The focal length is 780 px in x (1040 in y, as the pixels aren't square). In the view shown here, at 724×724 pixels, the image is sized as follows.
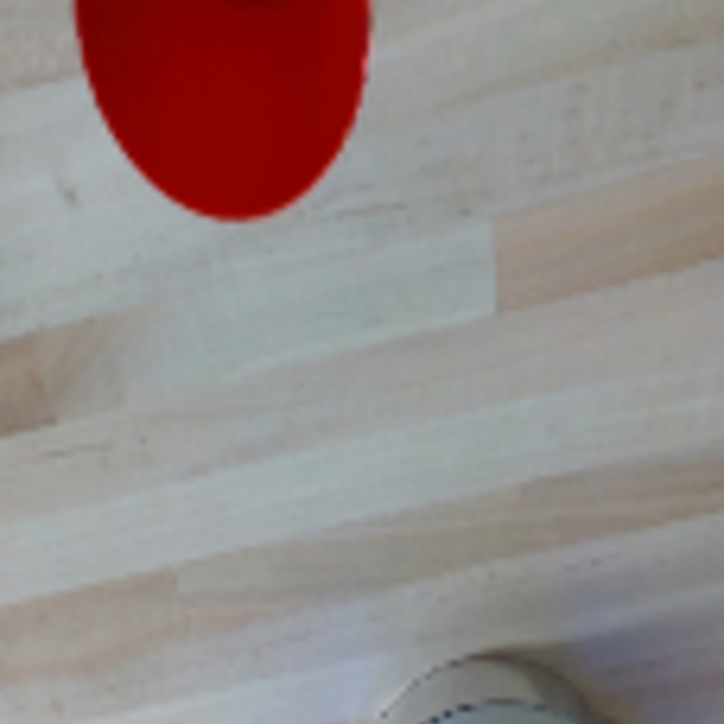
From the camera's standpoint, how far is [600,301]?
315 mm

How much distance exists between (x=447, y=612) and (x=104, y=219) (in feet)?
0.686

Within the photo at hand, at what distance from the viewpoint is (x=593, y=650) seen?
1.305ft

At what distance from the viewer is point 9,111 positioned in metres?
0.269

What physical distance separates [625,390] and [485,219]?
86mm

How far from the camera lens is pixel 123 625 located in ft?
1.214

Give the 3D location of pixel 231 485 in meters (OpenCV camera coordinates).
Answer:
(-0.057, 0.041, 0.345)

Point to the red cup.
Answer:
(225, 79)

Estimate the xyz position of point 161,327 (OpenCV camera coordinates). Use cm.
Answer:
(-7.9, -1.0, 30.9)

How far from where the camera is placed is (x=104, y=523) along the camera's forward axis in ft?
1.135

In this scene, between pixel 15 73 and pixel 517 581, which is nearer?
pixel 15 73

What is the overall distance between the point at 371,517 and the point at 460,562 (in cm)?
4.7

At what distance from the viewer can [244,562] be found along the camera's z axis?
36.0cm

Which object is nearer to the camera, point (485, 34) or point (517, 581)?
point (485, 34)

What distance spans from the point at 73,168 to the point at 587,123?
0.604ft

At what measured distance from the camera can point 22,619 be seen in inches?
14.42

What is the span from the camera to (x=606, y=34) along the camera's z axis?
0.888 ft
